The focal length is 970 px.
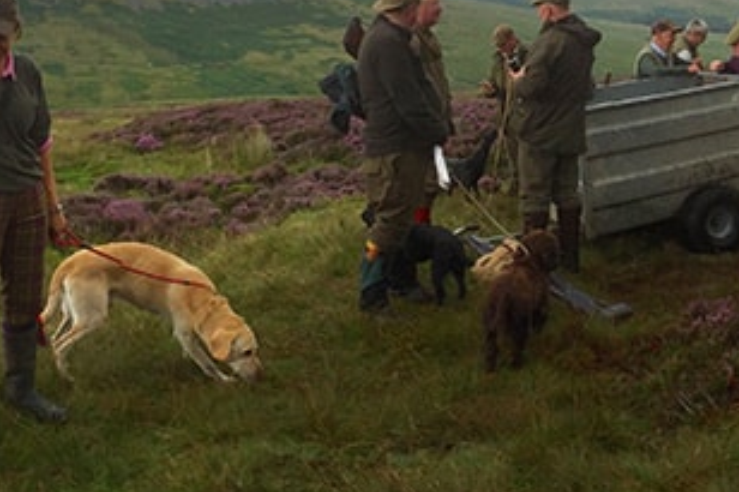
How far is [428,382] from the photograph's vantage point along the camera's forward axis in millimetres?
7036

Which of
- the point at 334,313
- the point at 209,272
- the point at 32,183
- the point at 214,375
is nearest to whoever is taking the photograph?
the point at 32,183

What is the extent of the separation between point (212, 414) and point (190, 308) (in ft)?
3.48

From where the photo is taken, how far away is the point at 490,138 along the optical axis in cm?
1432

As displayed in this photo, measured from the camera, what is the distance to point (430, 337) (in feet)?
25.9

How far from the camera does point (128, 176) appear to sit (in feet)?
64.4

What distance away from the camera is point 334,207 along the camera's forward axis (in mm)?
14538

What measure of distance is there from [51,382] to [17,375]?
0.65m

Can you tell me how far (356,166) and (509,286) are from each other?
40.9ft

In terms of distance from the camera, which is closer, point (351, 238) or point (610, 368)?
point (610, 368)

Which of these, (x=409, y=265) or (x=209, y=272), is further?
(x=209, y=272)

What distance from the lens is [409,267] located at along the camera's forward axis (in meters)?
9.18

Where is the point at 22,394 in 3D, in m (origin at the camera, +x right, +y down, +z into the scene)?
(-2.37, 1.01, 6.82)

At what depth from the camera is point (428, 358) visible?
7600 mm

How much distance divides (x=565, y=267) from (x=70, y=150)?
63.5 ft

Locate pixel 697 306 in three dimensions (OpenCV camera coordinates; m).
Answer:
(2.62, 0.48, 7.68)

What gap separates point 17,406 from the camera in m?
6.84

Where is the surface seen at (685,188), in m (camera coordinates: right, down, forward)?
(3.27, -0.60, 9.88)

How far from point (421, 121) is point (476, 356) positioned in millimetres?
1937

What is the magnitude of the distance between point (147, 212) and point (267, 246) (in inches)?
197

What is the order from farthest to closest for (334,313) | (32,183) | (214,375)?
(334,313)
(214,375)
(32,183)

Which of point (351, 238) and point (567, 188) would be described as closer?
point (567, 188)

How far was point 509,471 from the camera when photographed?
5.45 metres
